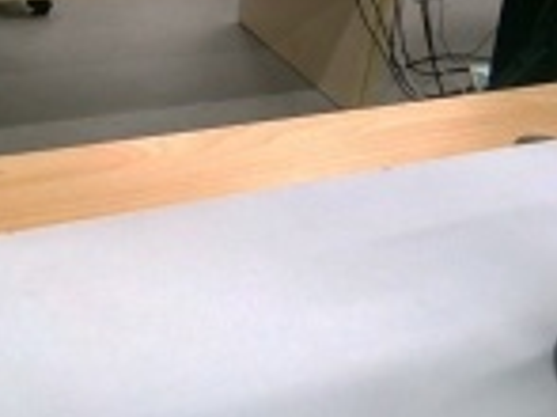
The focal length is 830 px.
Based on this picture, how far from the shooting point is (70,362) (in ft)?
0.984

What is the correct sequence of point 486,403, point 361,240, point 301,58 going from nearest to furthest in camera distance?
point 486,403
point 361,240
point 301,58

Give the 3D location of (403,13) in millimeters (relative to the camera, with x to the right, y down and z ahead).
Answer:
(270, -425, 1776)

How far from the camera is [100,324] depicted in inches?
12.57

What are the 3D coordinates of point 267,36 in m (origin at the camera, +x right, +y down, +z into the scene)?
(-0.031, -0.447, 2.102)

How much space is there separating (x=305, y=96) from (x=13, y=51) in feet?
2.305

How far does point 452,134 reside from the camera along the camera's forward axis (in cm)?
53.1

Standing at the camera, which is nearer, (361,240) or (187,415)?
(187,415)

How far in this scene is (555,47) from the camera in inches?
60.16

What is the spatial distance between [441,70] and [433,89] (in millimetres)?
68

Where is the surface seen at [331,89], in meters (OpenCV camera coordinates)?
(0.120, -0.279, 1.906)

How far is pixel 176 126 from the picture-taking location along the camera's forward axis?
171.8 centimetres

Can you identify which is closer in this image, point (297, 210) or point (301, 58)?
point (297, 210)

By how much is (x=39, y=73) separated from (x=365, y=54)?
733 mm

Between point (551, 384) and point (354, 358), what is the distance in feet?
0.247

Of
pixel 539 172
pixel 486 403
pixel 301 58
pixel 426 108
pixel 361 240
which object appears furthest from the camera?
pixel 301 58

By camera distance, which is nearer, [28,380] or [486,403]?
[28,380]

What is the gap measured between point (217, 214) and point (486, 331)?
129mm

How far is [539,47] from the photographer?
1538 millimetres

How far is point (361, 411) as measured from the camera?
0.997 feet

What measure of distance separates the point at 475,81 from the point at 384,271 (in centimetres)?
158.3

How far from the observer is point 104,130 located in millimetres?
1669

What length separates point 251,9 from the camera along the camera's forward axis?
213.5cm
